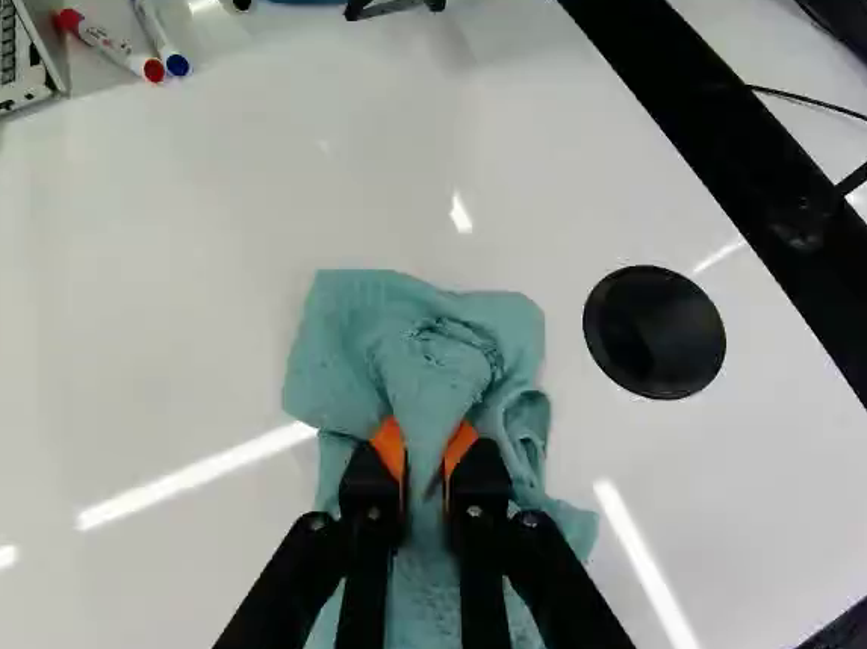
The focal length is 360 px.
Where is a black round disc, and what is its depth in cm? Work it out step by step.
Position in the image: (655, 332)
Endpoints: (601, 280), (706, 385)
Apparent span = sqrt((706 - 601)^2 + (385 - 280)^2) = 148 px
Actual span: about 9.1 cm
Distance from the camera = focal length * actual span / apparent span = 360 * 9.1 / 148 = 22.1 cm
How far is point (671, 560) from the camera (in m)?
0.20
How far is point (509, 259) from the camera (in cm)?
24.2
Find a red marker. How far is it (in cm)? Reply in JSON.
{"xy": [109, 44], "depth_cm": 27.1}
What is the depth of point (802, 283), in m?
0.26
